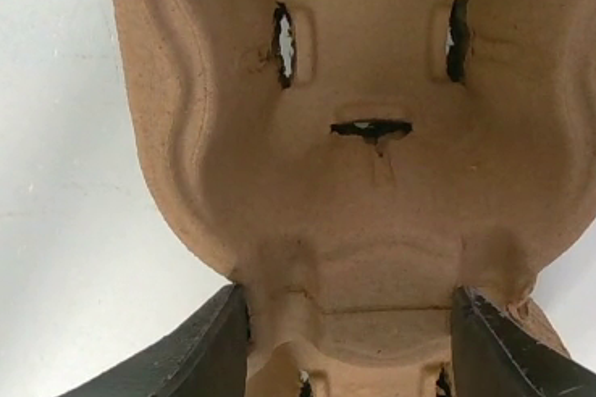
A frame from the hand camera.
The camera is separated from the brown pulp cup carrier located at [383, 31] by 16.3 cm.
Taken left-right from the claw, the brown pulp cup carrier located at [383, 31] is located 0.8 cm to the right.
